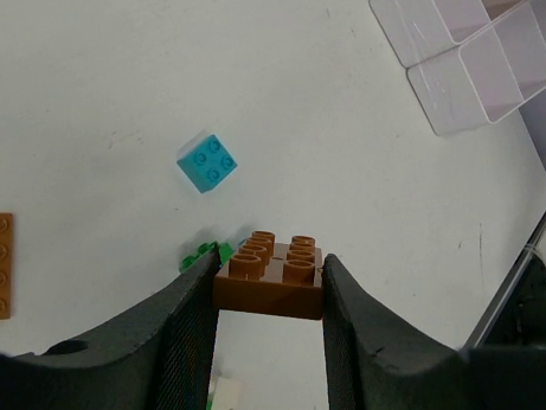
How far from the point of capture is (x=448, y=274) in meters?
0.531

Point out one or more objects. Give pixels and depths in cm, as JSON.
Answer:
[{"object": "brown lego", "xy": [273, 268], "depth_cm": 14.4}]

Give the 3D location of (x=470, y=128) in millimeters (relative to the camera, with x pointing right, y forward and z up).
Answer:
(225, 518, 87)

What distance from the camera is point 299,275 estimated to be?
5.21 inches

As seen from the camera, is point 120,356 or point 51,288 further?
point 51,288

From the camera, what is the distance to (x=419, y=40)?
0.501 m

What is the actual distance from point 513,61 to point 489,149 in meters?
0.128

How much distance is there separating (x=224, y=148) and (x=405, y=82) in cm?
27.6

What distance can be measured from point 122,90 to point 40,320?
0.167 meters

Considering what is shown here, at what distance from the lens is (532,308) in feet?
1.869

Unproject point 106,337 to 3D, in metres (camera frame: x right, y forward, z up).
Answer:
(-0.029, 0.081, -0.023)

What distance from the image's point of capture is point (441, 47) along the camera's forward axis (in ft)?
1.601

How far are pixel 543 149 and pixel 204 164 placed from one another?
0.636 metres

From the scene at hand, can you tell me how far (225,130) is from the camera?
0.387m

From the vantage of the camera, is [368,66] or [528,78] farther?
[528,78]

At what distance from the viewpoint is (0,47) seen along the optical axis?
30.0 centimetres

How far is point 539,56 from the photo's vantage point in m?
0.515

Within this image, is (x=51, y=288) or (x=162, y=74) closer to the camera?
(x=51, y=288)
